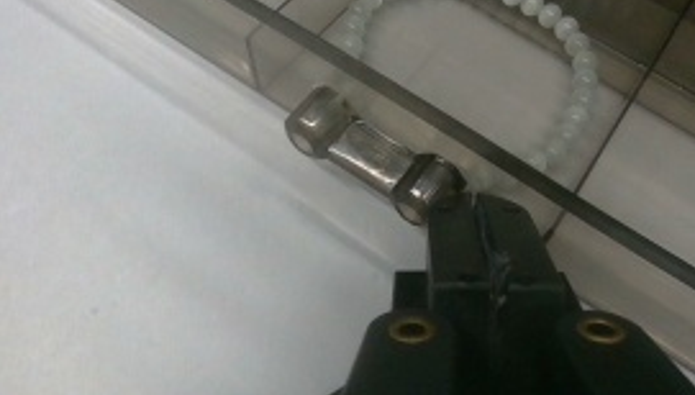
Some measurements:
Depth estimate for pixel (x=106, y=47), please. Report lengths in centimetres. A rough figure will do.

14 cm

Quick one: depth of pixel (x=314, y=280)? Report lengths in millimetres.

113 mm

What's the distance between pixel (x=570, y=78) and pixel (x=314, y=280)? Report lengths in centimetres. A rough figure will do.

8 cm

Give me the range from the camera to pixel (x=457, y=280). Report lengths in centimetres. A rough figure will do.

7 cm

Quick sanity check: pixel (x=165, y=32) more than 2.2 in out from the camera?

yes

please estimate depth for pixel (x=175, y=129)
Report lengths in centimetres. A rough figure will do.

13 cm

